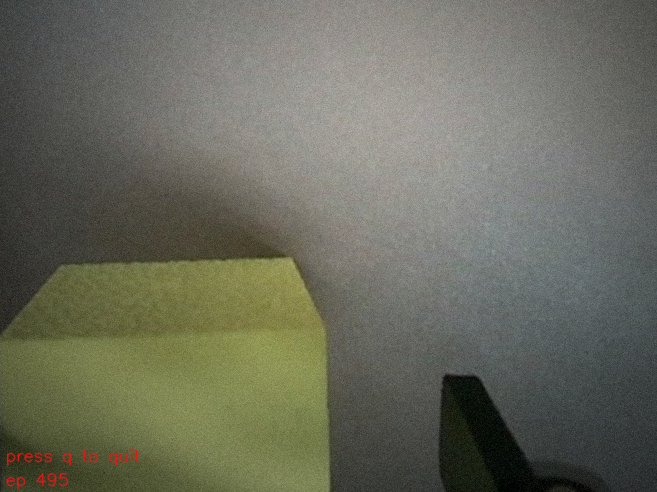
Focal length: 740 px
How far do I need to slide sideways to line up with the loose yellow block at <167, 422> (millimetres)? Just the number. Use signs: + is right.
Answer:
-8
